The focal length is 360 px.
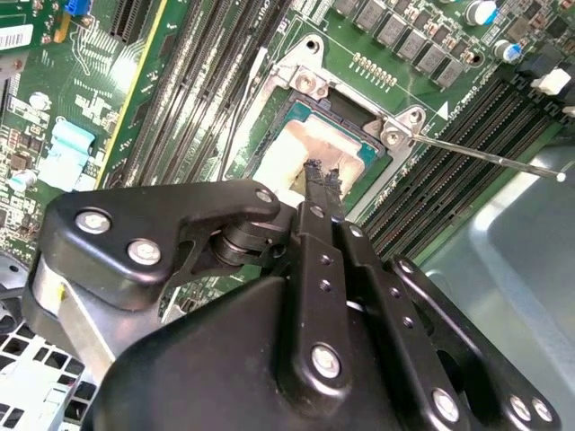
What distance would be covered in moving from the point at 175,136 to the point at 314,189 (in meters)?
0.071

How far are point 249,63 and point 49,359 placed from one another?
23.5 centimetres

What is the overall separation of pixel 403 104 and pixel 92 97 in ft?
0.456

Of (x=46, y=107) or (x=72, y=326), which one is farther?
(x=46, y=107)

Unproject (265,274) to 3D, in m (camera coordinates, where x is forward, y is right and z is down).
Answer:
(0.117, -0.007, 0.020)

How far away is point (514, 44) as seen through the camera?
14.3cm

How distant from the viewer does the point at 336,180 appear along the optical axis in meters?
0.158

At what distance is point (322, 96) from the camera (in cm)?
15.4

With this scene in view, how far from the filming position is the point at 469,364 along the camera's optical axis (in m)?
0.094

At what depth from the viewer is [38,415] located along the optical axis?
213 mm

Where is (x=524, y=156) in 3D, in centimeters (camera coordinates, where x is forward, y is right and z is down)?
(16.9, 11.4, -2.7)

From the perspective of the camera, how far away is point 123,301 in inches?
2.61

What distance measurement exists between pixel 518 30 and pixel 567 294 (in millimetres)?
105

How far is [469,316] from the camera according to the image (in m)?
0.166

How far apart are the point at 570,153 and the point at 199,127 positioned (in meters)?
0.169

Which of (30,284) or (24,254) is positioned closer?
(30,284)

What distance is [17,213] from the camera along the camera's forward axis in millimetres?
193

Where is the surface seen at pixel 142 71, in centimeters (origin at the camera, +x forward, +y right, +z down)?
(12.4, -5.0, -5.0)

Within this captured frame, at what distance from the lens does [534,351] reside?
0.440 feet

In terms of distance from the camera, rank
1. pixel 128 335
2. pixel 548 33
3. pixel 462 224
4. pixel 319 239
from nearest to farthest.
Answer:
pixel 128 335
pixel 319 239
pixel 548 33
pixel 462 224

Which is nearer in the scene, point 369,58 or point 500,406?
point 500,406

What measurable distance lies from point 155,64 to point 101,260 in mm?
97

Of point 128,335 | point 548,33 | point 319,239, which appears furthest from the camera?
point 548,33
